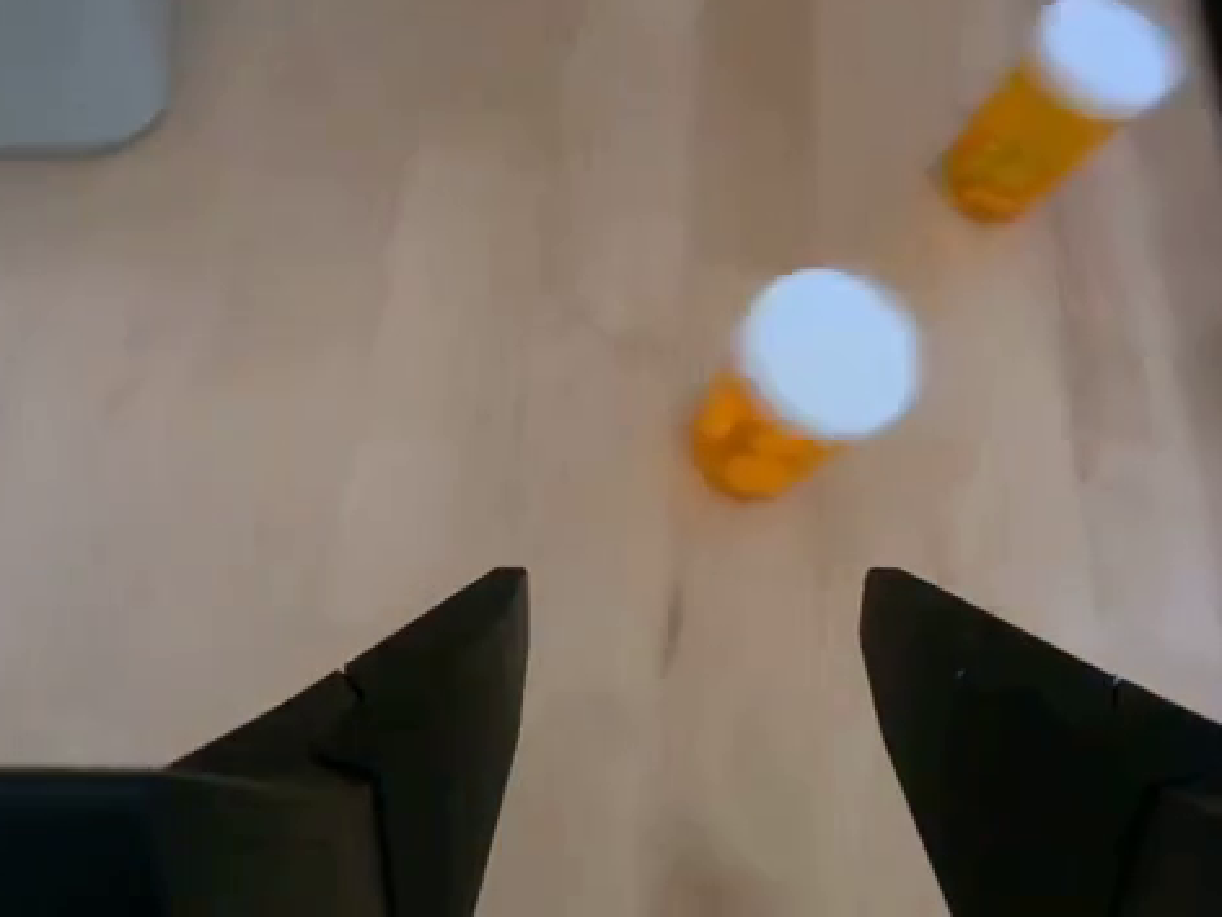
Looking at this image, is the orange bottle at (811, 389) too wide for a gripper whose fingers open to 9 centimeters? (yes/no) -> no
Looking at the gripper camera image, is the white cap at (829, 335) narrower than 2 centimeters? (yes/no) -> no
How should the white cap at (829, 335) be displaced, using the camera's left/right, up/down and forward/back directions, so that it sits where the orange bottle at (811, 389) is? Measure in centimetres. -> 0.6 centimeters left; 1.4 centimeters down; 0.7 centimeters back
